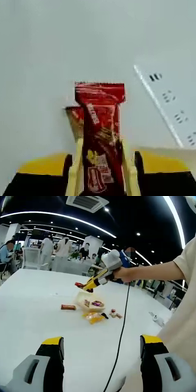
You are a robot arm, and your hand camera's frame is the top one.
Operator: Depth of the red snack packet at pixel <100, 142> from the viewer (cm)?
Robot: 13.9 centimeters.
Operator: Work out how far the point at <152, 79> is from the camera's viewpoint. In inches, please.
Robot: 14.0 inches.
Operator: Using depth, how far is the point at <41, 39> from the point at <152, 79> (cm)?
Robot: 20.9 centimeters.
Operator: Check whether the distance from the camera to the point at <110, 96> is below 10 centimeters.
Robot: No.
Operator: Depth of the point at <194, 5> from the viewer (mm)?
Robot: 501 millimeters.
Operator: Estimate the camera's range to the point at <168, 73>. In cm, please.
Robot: 36.8 centimeters.
